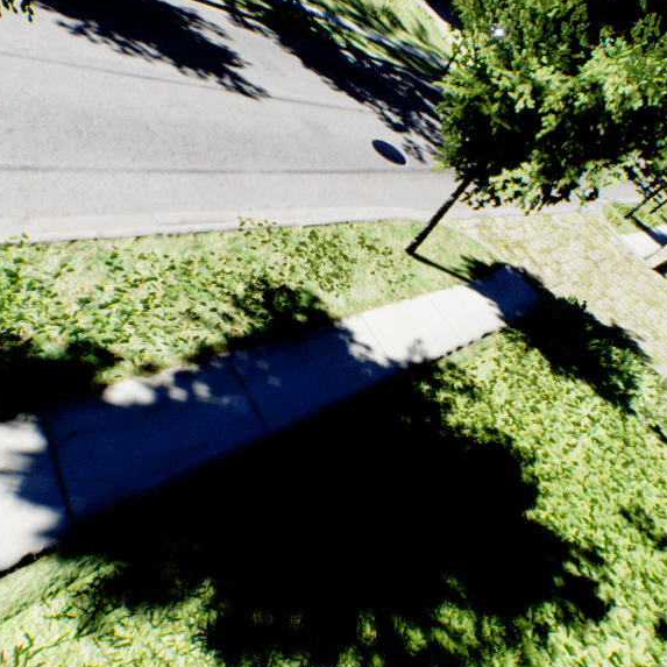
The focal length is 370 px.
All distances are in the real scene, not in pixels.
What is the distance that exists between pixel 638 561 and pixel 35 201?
9.00 meters

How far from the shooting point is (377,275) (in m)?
6.56

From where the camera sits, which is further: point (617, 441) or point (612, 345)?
point (612, 345)

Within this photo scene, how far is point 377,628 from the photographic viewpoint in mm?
3432

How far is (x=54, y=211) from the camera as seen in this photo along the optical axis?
4592mm

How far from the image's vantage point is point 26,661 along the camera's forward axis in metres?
2.56

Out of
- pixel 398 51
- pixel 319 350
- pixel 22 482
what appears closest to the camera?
pixel 22 482

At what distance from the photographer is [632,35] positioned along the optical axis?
3.69 metres

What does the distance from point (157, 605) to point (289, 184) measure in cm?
653

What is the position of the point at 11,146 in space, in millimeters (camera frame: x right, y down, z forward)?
(-4220, -2463, 4832)

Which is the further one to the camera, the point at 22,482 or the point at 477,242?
the point at 477,242

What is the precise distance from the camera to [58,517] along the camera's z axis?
3005 millimetres

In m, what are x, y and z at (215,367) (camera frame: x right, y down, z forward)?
(-1.33, 0.37, 4.27)

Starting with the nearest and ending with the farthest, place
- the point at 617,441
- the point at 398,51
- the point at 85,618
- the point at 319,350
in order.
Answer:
the point at 85,618, the point at 319,350, the point at 617,441, the point at 398,51

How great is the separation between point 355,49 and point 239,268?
1377 cm

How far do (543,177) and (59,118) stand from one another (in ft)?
22.9

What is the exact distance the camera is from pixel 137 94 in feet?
21.7

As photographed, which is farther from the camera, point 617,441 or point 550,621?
point 617,441

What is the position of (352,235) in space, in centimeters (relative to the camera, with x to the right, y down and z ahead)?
(35, -184, 690)

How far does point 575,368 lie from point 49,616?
876 centimetres

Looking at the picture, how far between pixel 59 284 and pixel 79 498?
2241 millimetres

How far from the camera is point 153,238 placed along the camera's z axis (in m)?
4.87

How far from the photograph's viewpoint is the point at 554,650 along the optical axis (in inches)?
154
